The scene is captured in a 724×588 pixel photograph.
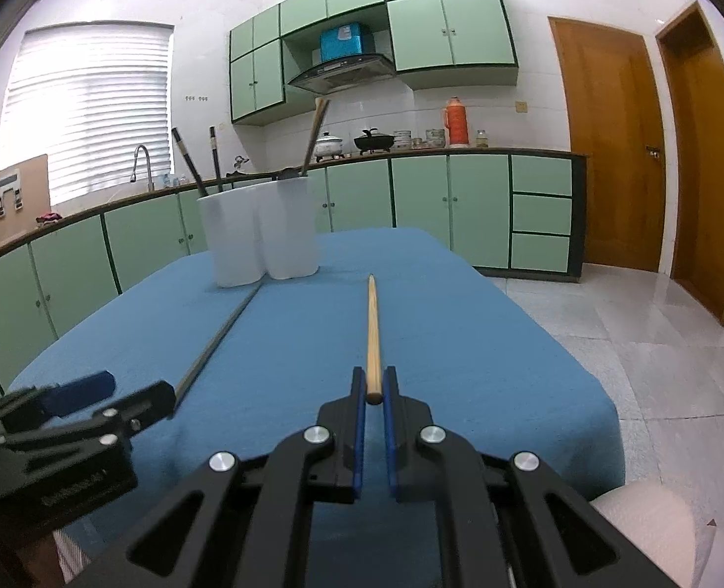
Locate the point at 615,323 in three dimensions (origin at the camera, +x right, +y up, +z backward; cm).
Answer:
(116.6, -12.5, -103.0)

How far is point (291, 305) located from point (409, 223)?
5.427 feet

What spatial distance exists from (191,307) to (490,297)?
1.044ft

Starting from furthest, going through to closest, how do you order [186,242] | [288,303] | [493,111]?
1. [493,111]
2. [186,242]
3. [288,303]

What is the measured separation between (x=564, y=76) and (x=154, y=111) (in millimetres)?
2992

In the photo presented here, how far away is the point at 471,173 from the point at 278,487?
1.78m

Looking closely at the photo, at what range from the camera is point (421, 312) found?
9.70 inches

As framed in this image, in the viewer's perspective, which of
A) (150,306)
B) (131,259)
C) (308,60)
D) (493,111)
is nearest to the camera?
(150,306)

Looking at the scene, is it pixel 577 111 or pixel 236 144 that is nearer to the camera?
pixel 577 111

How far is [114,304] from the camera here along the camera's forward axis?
370mm

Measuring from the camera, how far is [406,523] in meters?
0.10

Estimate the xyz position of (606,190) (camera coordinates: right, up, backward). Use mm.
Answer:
(1770, 776, -1581)

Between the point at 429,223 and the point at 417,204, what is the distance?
13.8 cm

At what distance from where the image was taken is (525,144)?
1.75 metres

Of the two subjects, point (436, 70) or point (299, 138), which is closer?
point (436, 70)

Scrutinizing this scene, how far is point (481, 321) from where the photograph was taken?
22.2cm

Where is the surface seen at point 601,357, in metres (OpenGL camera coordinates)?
(0.887, -0.229, -0.849)

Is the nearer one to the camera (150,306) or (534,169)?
(150,306)

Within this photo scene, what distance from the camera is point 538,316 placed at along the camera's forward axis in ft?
3.96

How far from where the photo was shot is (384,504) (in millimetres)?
99

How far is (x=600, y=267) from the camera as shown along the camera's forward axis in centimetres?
171.9

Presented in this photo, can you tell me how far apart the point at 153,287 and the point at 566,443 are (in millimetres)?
563

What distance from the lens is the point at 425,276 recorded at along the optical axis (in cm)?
32.7
